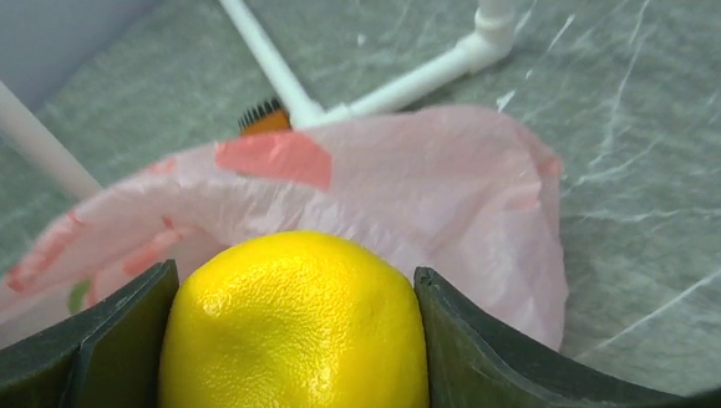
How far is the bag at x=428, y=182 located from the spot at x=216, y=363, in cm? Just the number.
19.4
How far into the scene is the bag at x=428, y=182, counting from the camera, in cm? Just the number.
28.5
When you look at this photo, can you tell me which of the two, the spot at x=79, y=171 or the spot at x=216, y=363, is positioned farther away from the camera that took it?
spot at x=79, y=171
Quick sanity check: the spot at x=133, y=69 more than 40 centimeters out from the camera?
Yes
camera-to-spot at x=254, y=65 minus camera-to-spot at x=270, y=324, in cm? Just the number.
48.8
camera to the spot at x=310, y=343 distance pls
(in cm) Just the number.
10.7
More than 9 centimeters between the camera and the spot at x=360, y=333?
Yes
